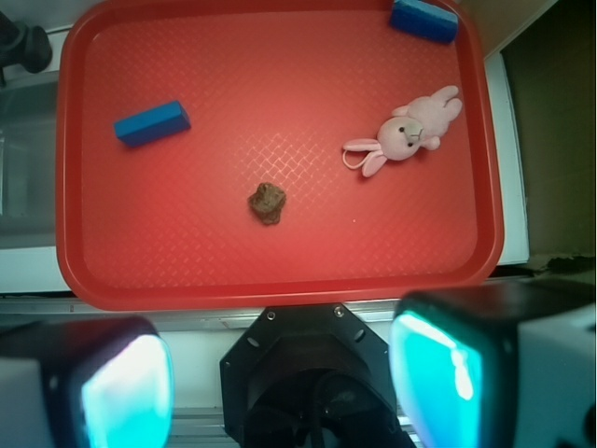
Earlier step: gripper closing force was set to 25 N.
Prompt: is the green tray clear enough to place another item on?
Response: The tray is red, not green, and it does have open space for another item.

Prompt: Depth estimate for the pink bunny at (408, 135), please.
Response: 0.256 meters

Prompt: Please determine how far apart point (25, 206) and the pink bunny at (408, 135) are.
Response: 0.373 meters

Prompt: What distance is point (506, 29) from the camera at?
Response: 0.256 meters

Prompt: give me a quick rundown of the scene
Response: A tray with a textured surface sits in the workspace with a pink plush bunny, two blue blocks and a small brown lump on it. The gripper's two fingers, glowing cyan, show at the bottom of the frame, with a black bracket-like part between them.

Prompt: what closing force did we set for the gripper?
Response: The gripper closing force was set to 25 N.

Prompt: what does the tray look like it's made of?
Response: Textured hard plastic

